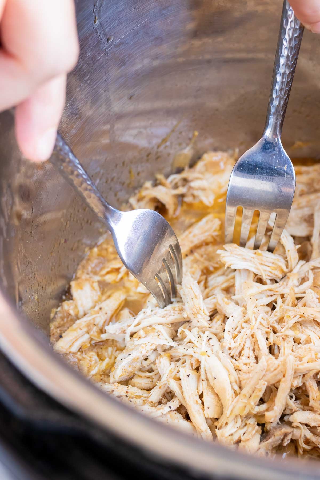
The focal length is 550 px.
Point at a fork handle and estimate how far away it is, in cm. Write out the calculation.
Location: (81, 181)
Opposite edges: (54, 145), (111, 229)
Size in the image = sqrt((111 - 54)^2 + (229 - 145)^2) = 102 px
Physical size ≈ 3.5 cm
Distance = focal length * physical size / size in the image = 550 * 3.5 / 102 = 18.9 cm
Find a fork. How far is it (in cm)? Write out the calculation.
Location: (129, 231)
Opposite edges: (54, 146), (175, 295)
Size in the image = sqrt((175 - 54)^2 + (295 - 146)^2) = 192 px
Physical size ≈ 7.6 cm
Distance = focal length * physical size / size in the image = 550 * 7.6 / 192 = 21.8 cm
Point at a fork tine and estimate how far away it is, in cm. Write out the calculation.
Location: (277, 230)
Opposite edges: (269, 251), (285, 211)
Size in the image = sqrt((285 - 269)^2 + (251 - 211)^2) = 43 px
Physical size ≈ 1.8 cm
Distance = focal length * physical size / size in the image = 550 * 1.8 / 43 = 23.0 cm
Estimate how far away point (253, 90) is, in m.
0.262
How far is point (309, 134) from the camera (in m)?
0.275
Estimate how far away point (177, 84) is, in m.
0.253
